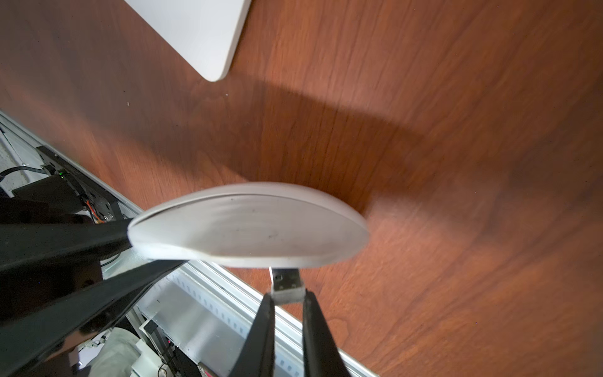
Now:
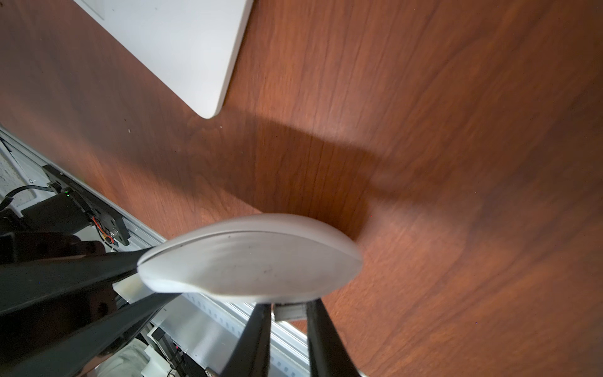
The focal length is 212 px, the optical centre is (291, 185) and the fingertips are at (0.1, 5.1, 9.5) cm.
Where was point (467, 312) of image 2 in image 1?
[483, 296]
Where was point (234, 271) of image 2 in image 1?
[237, 235]
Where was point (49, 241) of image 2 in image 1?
[33, 209]
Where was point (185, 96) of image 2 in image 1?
[189, 55]
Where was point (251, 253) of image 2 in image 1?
[255, 217]
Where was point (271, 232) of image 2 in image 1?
[277, 197]
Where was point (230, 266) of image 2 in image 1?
[232, 230]
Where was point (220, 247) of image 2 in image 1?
[222, 209]
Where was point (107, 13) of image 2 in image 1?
out of view
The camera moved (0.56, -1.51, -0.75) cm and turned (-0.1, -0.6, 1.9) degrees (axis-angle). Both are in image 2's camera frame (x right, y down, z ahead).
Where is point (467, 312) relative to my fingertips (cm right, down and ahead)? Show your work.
Match in image 1: (483, 296)
Lens distortion: small
Corrected for the turn = (483, 296) rotated by (0.1, 0.6, -1.9) degrees = (491, 290)
Shift in x = 491 − 467 = 24 px
Pixels from centre = 491 − 291 = 200 px
Depth = (focal length × move right − pixels from centre × move ahead) ÷ shift = (212 × 0.56 − 200 × (-0.75)) ÷ 24 = (118.72 − (-150)) ÷ 24 = 268.72 ÷ 24 = 11.2 cm
Right of the camera ≈ 9.4 cm
Down from the camera ≈ 6.3 cm
Offset = (right, down, depth) − fingertips = (9.4, 6.3, 11.2) − (0.1, 5.1, 9.5) = (9.3, 1.2, 1.7) cm
Between the fingers? no
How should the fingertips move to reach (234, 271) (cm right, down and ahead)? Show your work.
Match in image 1: (237, 235)
Lens distortion: small, but non-square pixels can throw off triangulation
Estimated depth ≈ 8.4 cm
Right of the camera ≈ -2.3 cm
Down from the camera ≈ 3.2 cm
Offset = (right, down, depth) − fingertips = (-2.3, 3.2, 8.4) − (0.1, 5.1, 9.5) = (-2.4, -1.9, -1.1) cm
Between the fingers? no
